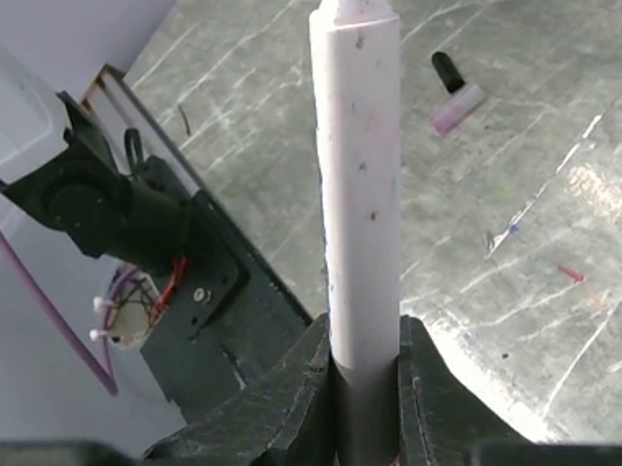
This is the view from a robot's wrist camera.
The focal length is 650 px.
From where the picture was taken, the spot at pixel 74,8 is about 0.711 m away.
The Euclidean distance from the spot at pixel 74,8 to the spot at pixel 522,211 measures 0.555 m.
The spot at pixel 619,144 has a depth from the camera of 0.334 m.
